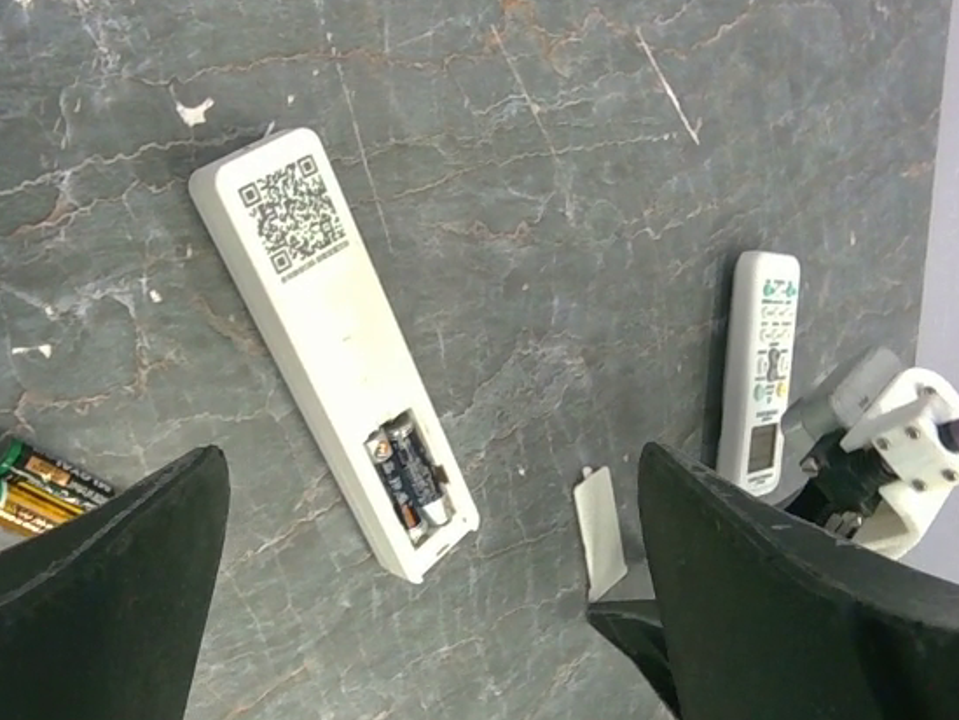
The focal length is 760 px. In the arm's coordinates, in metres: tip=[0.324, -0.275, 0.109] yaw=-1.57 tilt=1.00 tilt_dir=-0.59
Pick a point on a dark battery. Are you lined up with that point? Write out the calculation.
Dark battery: at (25, 465)
Where the gripper would land if lowered vertically: (219, 408)
Offset right in the picture ≈ -0.054 m
Offset up in the picture ≈ -0.007 m
Picture right, in the arm's axes = (cos(yaw), sin(yaw)) = (cos(-1.57), sin(-1.57)) = (0.001, -1.000)
Picture up, in the arm's axes = (-sin(yaw), cos(yaw)) = (1.000, 0.001)
Move = offset right × picture right + offset up × picture up = -0.054 × (0.001, -1.000) + (-0.007) × (1.000, 0.001) = (-0.007, 0.054) m
Goal = tip + move = (0.324, -0.275) + (-0.007, 0.054) = (0.317, -0.221) m
Length of the move = √((-0.007)² + 0.054²) = 0.054 m
Lined up (within 0.02 m)? 0.054 ≥ 0.02, so no
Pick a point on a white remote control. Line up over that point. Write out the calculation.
White remote control: at (765, 273)
Where the gripper would land if lowered vertically: (219, 408)
Offset right in the picture ≈ 0.287 m
Offset up in the picture ≈ 0.042 m
Picture right, in the arm's axes = (cos(yaw), sin(yaw)) = (cos(-1.57), sin(-1.57)) = (0.001, -1.000)
Picture up, in the arm's axes = (-sin(yaw), cos(yaw)) = (1.000, 0.001)
Move = offset right × picture right + offset up × picture up = 0.287 × (0.001, -1.000) + 0.042 × (1.000, 0.001) = (0.042, -0.287) m
Goal = tip + move = (0.324, -0.275) + (0.042, -0.287) = (0.366, -0.562) m
Length of the move = √(0.042² + (-0.287)²) = 0.290 m
Already lined up (within 0.02 m)? 0.290 ≥ 0.02, so no
